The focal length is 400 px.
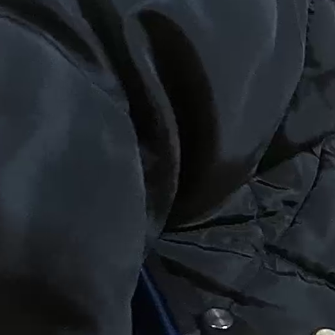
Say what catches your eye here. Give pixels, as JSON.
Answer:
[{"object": "black quilted puffer jacket", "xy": [165, 74]}]

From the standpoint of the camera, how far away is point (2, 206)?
2.46 inches

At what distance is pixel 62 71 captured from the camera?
68mm

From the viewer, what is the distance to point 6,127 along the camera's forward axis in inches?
2.53

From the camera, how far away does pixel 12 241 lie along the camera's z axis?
63 millimetres

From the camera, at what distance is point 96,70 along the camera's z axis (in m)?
0.072

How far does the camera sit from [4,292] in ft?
0.207

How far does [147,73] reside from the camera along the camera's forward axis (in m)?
0.075

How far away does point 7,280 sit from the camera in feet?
0.207
